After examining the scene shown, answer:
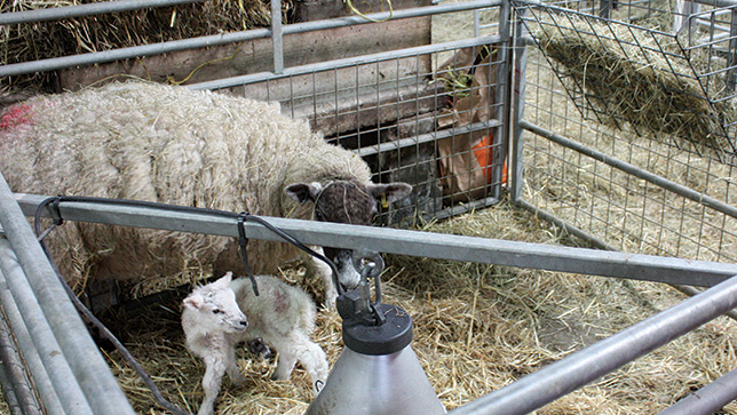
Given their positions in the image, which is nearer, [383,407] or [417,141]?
[383,407]

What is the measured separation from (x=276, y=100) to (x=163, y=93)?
91 centimetres

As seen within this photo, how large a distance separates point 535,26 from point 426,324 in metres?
2.31

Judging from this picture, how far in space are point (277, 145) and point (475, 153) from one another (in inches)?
83.8

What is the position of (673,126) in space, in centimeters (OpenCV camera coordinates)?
(165, -44, 390)

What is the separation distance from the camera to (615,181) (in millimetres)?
6033

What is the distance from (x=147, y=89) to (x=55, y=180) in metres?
0.69

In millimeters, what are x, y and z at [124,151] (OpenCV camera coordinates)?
(-1167, -267, 3651)

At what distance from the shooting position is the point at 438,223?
5.45 metres

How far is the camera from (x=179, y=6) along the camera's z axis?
14.9 feet

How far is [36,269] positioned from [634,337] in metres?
1.15

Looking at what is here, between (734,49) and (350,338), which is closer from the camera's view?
(350,338)

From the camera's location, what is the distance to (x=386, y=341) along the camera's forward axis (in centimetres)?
134

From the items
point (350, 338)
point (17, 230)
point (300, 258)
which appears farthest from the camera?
point (300, 258)

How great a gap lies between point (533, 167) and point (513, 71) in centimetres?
81

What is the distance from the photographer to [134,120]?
3.73 m

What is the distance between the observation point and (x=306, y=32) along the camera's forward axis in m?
4.68

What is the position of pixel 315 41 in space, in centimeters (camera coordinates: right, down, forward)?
(-33, -105, 477)

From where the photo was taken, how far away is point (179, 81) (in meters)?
4.46

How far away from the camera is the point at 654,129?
4.01 metres

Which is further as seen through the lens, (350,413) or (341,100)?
(341,100)

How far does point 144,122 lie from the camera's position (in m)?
3.73

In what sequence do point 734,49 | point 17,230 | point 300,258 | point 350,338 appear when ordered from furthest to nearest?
point 300,258
point 734,49
point 17,230
point 350,338
